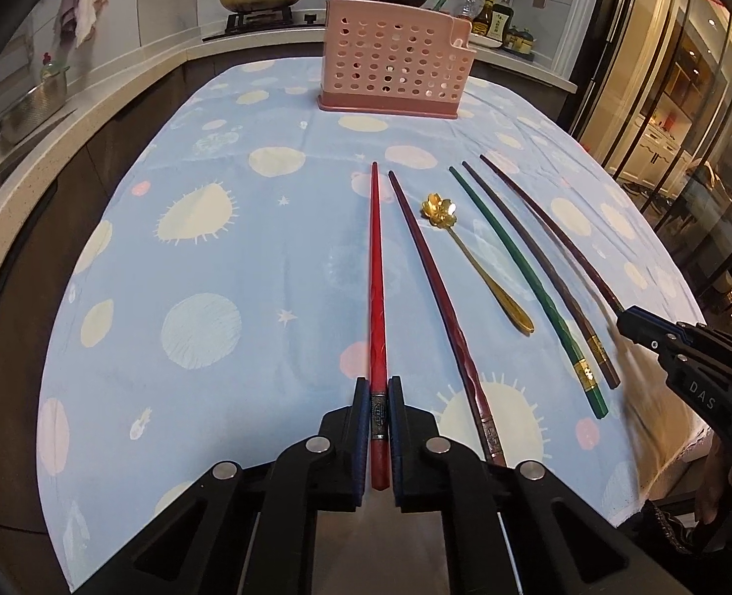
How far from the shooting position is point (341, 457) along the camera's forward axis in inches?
2.76

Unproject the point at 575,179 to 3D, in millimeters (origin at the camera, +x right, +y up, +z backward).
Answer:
(272, 158, -309)

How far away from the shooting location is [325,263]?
0.179 m

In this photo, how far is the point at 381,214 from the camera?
0.210 m

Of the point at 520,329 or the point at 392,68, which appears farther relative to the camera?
the point at 392,68

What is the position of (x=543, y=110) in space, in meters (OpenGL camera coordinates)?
(0.673, 0.730, -0.865)

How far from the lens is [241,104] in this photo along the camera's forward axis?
1.053ft

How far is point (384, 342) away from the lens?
0.483 ft

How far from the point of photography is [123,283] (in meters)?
0.155

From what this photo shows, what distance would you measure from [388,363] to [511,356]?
0.071 meters

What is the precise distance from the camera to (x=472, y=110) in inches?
15.15

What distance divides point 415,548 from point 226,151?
1.077 ft

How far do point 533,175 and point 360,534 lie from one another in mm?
356

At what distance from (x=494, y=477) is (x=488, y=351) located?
0.333 feet

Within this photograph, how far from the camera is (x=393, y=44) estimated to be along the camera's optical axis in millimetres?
254

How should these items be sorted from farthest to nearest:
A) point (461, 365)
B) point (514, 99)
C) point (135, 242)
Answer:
point (514, 99), point (135, 242), point (461, 365)

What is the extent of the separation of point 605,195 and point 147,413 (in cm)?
51.8

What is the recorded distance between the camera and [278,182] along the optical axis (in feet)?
0.725

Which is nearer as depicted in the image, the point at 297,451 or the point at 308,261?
the point at 297,451

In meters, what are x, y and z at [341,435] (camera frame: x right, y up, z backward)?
(-0.007, -0.039, -0.080)

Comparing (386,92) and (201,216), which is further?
(386,92)

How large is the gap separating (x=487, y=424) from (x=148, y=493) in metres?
0.170

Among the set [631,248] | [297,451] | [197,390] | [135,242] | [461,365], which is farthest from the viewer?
[631,248]
